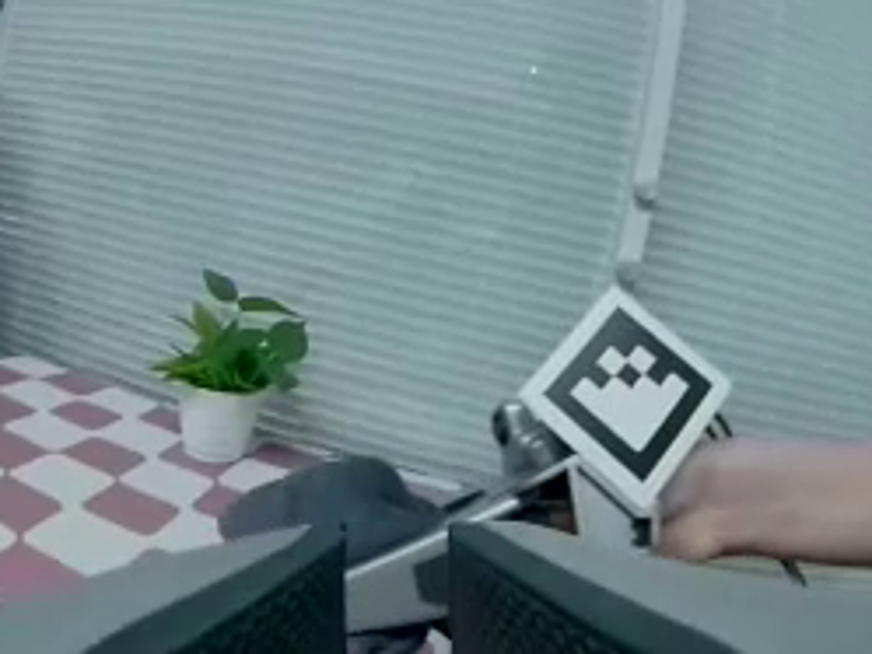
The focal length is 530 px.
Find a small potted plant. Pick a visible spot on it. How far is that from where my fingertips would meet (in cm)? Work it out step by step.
Where the fingertips would meet: pixel (433, 517), depth ≈ 11.0 cm
Small potted plant: pixel (250, 344), depth ≈ 62.5 cm
Forward = object depth - fingertip depth = 62.5 - 11.0 = 51.5 cm
Right of the fingertips ≈ -18.6 cm
Down from the fingertips ≈ 3.2 cm
Distance = √(forward² + right² + down²) = √(51.5² + (-18.6)² + 3.2²) = 54.8 cm
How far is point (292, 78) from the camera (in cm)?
72.9
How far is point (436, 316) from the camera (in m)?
0.71
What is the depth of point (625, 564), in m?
0.09
